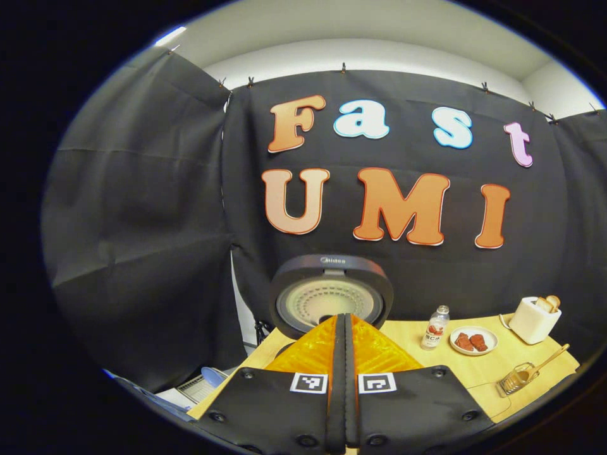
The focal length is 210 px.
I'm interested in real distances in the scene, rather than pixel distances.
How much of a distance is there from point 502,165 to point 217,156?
137.2cm

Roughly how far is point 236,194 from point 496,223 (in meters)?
1.215

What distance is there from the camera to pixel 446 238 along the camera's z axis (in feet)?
2.062

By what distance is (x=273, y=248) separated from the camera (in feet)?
3.068

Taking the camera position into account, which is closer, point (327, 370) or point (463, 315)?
point (327, 370)

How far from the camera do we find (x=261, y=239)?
994mm

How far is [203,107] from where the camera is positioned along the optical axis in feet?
2.499

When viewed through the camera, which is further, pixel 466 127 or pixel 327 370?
pixel 466 127

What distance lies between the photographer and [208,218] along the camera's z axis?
0.895m

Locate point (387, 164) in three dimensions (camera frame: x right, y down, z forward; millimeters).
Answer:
(311, -275, 682)

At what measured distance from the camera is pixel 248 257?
1.031 metres

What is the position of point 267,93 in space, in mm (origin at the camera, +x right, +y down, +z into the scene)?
(-234, -811, 858)

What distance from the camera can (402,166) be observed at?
66.3 centimetres

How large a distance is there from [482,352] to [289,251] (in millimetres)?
861

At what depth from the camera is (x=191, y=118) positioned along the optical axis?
713 mm

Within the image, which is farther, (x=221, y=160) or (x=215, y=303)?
(x=221, y=160)

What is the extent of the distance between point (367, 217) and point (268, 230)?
1.520 feet
